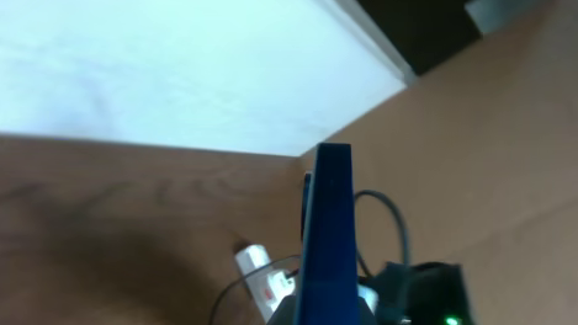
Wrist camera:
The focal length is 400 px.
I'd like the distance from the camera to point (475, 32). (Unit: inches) Close to 35.9 inches.
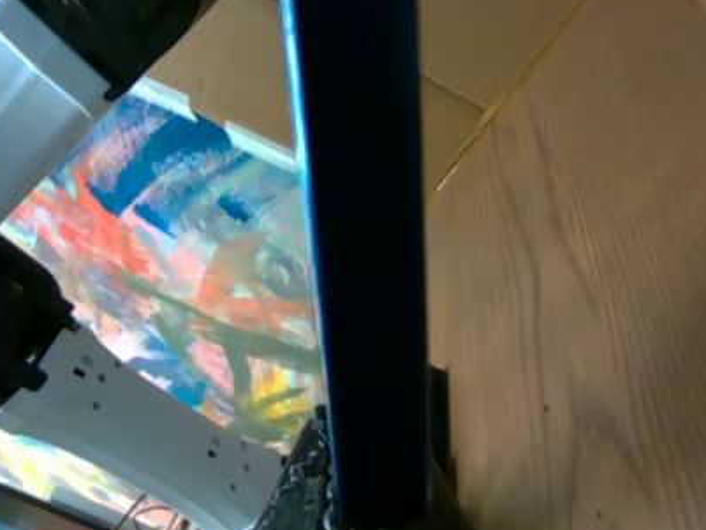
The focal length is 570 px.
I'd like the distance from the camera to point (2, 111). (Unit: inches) Close to 8.4 inches.
